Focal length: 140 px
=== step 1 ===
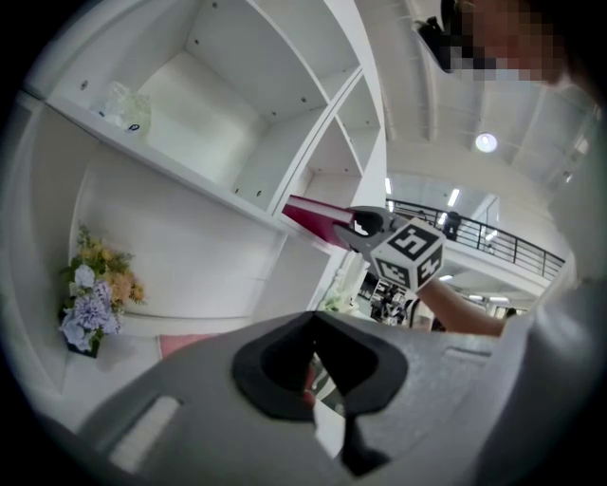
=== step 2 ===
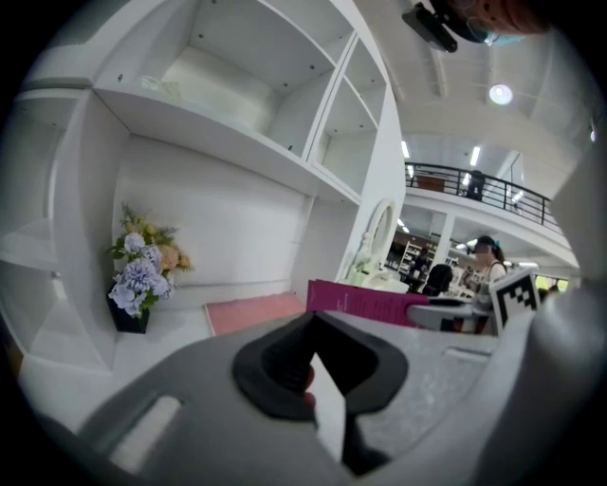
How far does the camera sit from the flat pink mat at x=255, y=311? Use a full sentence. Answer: Looking through the camera, the flat pink mat at x=255, y=311 is about 20.5 inches away.
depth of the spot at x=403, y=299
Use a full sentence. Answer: Looking through the camera, the spot at x=403, y=299 is about 7.8 inches away.
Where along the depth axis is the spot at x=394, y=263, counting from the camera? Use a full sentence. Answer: The spot at x=394, y=263 lies at roughly 222.5 inches from the camera.
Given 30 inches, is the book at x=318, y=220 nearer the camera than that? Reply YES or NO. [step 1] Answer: YES
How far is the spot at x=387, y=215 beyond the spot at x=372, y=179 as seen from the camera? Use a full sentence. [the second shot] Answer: The depth of the spot at x=387, y=215 exceeds that of the spot at x=372, y=179 by 18.0 inches.
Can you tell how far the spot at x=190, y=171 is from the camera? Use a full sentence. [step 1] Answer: Seen from the camera, the spot at x=190, y=171 lies at a depth of 5.7 inches.
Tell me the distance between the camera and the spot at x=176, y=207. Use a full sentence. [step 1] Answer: From the lens, the spot at x=176, y=207 is about 11.8 inches away.
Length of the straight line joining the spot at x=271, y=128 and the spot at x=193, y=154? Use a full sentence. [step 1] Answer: The 3D distance between the spot at x=271, y=128 and the spot at x=193, y=154 comes to 10.2 inches.
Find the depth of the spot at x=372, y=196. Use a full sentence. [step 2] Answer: The spot at x=372, y=196 lies at roughly 42.4 inches from the camera.
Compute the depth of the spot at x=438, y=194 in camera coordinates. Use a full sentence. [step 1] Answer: The spot at x=438, y=194 has a depth from the camera of 132.7 inches.
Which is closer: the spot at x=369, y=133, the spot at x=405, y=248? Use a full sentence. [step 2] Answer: Weighing the spot at x=369, y=133 against the spot at x=405, y=248 for camera distance, the nearer is the spot at x=369, y=133.
